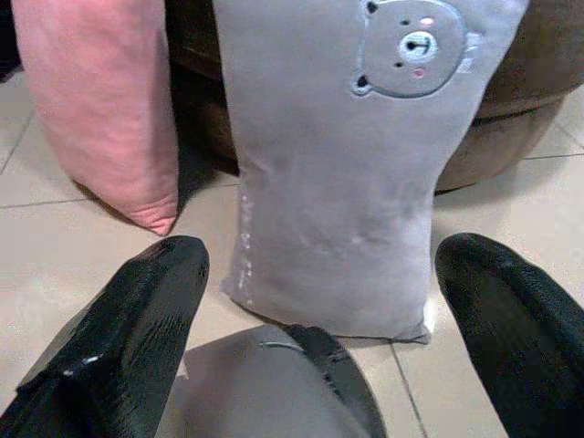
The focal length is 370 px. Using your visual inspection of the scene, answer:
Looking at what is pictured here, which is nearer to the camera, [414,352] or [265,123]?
[265,123]

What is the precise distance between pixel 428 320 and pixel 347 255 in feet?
0.70

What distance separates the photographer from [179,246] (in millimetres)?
89

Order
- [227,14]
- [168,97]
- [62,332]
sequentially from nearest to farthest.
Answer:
1. [62,332]
2. [227,14]
3. [168,97]

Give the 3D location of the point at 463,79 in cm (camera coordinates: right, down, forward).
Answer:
(13.1, -10.9, 28.9)

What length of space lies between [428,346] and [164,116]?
45.5 cm

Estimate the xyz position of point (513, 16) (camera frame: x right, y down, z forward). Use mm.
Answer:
(167, -154, 282)

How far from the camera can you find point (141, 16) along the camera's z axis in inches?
15.79

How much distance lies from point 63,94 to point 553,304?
51.6 centimetres

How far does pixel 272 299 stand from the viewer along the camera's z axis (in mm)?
425

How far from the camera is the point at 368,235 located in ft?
1.16

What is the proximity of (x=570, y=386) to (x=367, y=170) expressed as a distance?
265 millimetres

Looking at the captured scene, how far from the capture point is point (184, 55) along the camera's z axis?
507 mm

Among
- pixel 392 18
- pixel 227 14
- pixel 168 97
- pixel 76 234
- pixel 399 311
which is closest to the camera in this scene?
pixel 392 18

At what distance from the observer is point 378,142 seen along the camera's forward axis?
0.30 m

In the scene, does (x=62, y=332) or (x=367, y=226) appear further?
(x=367, y=226)

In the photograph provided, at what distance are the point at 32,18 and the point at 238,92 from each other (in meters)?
0.26

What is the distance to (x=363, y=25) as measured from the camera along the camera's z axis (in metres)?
0.28

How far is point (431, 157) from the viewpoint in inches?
12.71

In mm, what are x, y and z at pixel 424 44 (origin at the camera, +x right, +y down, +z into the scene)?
(97, -130, 276)

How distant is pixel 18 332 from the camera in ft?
1.54

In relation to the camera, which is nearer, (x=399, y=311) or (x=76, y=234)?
(x=399, y=311)

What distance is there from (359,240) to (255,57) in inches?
7.33
